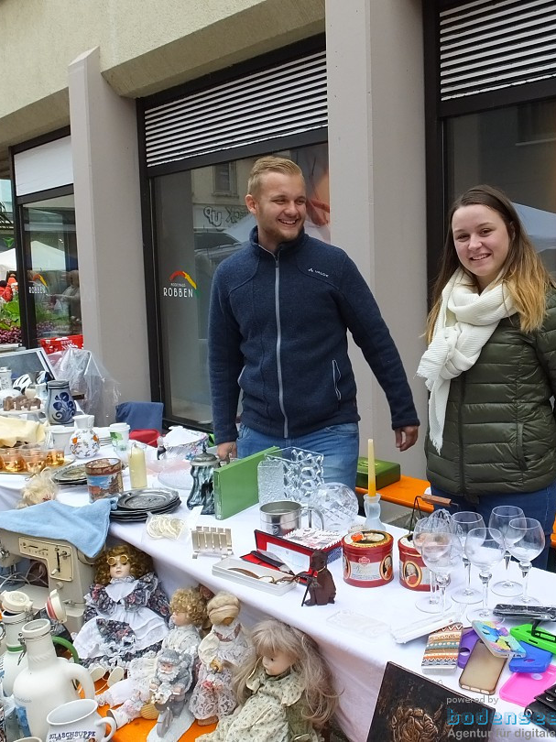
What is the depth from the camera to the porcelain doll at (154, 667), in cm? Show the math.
Opposite edges: (206, 600), (117, 725)
Actual size parallel to the image plane ≈ 41.4 cm
Size in the image = √((206 - 117)² + (725 - 600)²) = 153 px
Focal length ≈ 690 px
Depth = focal length · actual size / size in the image = 690 · 41.4 / 153 = 186.7 cm
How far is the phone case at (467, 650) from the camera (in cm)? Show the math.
Opposite edges: (474, 630), (457, 665)
Actual size parallel to the image plane ≈ 8.1 cm
Size in the image = √((474 - 457)² + (665 - 630)²) = 39 px
Depth = focal length · actual size / size in the image = 690 · 8.1 / 39 = 143.3 cm
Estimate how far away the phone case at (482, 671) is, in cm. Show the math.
Opposite edges: (482, 642), (463, 689)
Actual size parallel to the image plane ≈ 10.0 cm
Size in the image = √((482 - 463)² + (689 - 642)²) = 51 px
Depth = focal length · actual size / size in the image = 690 · 10.0 / 51 = 135.3 cm
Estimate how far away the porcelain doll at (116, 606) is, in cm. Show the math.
Opposite edges: (123, 543), (123, 667)
Actual size parallel to the image plane ≈ 37.2 cm
Size in the image = 667 - 543 = 124 px
Depth = focal length · actual size / size in the image = 690 · 37.2 / 124 = 207.0 cm
